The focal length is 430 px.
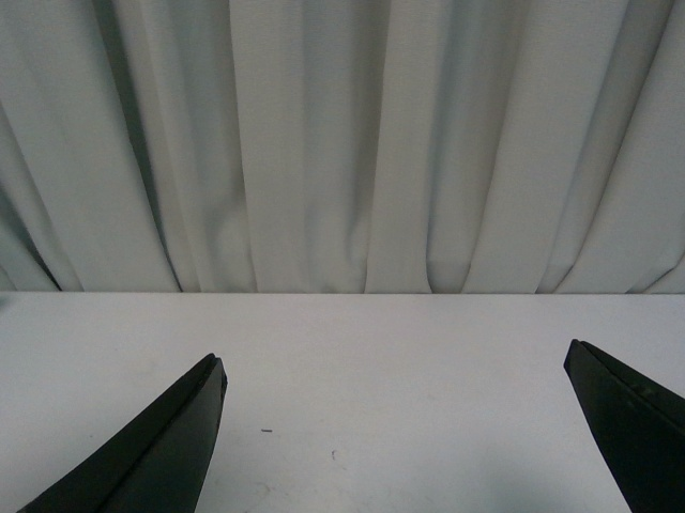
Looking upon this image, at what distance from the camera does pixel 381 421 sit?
1.285 ft

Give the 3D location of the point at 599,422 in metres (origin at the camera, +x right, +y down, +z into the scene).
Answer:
(0.052, 0.033, 0.086)

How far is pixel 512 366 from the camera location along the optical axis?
453 millimetres

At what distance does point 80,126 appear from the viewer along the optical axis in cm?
42.8

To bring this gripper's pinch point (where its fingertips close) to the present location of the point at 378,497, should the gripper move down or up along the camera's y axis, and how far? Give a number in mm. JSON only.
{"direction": "down", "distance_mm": 162}

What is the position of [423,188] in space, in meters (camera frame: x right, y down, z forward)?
(0.085, -0.078, 0.453)

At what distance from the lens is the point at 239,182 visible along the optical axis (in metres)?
0.480

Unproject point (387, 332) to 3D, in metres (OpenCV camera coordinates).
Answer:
(0.053, 0.084, 0.502)

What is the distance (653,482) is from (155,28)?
43.8 cm

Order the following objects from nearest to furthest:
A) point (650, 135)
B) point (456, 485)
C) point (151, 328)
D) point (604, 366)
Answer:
point (604, 366) < point (456, 485) < point (650, 135) < point (151, 328)

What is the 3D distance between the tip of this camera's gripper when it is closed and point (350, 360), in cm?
37.2

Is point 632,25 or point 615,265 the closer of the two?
point 632,25

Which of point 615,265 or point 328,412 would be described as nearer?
point 328,412

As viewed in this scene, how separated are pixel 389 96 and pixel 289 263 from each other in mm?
233

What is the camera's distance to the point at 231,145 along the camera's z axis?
0.454 meters

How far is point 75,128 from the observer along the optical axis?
0.430 meters

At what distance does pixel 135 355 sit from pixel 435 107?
1.349 ft

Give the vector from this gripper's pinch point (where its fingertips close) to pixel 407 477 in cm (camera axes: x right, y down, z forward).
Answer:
(4.4, 15.3, 24.5)

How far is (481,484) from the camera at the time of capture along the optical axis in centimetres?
33.9

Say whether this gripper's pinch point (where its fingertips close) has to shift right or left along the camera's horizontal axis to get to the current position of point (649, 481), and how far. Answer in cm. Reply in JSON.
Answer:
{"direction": "right", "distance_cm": 4.6}

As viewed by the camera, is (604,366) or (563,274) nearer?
(604,366)

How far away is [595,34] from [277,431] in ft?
1.461

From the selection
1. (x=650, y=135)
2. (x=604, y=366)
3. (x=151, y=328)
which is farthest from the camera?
(x=151, y=328)

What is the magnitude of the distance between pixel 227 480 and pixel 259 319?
21.1 centimetres

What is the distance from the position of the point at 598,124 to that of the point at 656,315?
0.861 ft

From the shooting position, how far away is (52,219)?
1.632 feet

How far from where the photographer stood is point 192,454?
86 millimetres
